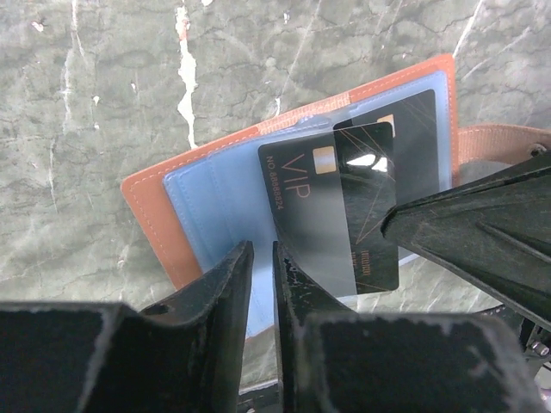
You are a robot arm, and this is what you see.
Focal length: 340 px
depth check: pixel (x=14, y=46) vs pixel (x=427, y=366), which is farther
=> Pixel (x=14, y=46)
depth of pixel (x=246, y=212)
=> 0.144 meters
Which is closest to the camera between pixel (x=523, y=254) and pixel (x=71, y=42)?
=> Pixel (x=71, y=42)
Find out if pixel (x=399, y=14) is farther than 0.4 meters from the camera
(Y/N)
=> N
